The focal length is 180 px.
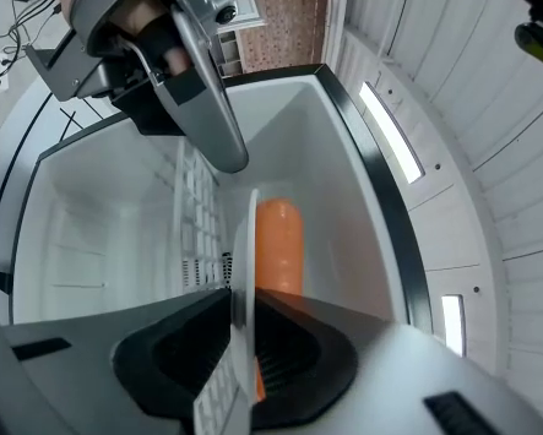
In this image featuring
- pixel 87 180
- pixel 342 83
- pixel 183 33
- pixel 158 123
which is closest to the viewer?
pixel 183 33

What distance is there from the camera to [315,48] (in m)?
2.17

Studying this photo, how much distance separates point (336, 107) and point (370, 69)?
109.39 inches

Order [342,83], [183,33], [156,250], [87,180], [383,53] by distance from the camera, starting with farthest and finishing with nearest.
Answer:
1. [342,83]
2. [383,53]
3. [156,250]
4. [87,180]
5. [183,33]

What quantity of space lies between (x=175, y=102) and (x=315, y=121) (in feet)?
0.50

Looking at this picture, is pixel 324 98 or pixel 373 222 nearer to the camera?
pixel 373 222

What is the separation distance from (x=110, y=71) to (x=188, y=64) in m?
0.06

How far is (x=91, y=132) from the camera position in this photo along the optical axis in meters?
0.15

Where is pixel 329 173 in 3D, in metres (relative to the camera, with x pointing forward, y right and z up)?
(0.196, 0.063, 0.046)

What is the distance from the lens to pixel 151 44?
0.06m

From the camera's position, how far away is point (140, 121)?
12.0cm

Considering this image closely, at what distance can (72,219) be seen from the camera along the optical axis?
8.65 inches

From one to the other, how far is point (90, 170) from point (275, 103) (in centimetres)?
29.2

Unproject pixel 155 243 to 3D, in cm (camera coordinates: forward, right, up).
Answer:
(32.7, -23.2, -5.7)

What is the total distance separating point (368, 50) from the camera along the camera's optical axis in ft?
5.08

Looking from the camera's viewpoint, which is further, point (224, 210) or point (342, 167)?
point (224, 210)

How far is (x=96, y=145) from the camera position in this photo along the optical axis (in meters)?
0.16

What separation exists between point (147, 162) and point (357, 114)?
0.890 ft

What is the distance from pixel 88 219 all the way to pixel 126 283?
0.15 metres

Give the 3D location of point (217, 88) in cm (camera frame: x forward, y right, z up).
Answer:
(8.9, -2.9, 7.4)

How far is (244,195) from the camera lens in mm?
340

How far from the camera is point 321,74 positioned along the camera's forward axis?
0.17m

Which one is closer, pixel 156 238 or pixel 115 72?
pixel 115 72
